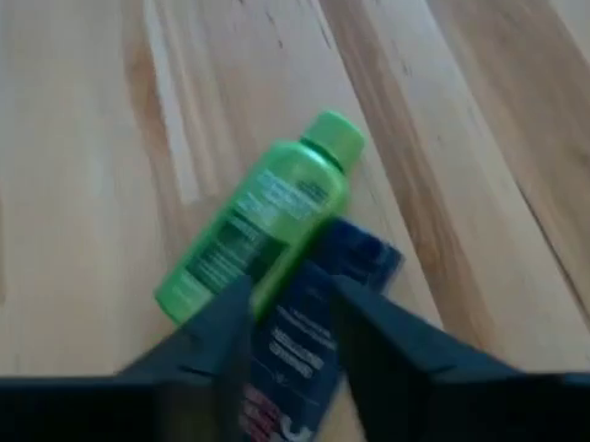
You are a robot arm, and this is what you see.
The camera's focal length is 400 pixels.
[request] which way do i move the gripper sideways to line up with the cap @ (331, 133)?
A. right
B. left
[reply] A
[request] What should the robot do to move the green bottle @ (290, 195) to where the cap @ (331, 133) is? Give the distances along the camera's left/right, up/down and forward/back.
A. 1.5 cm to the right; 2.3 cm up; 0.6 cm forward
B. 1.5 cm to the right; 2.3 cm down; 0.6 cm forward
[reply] A
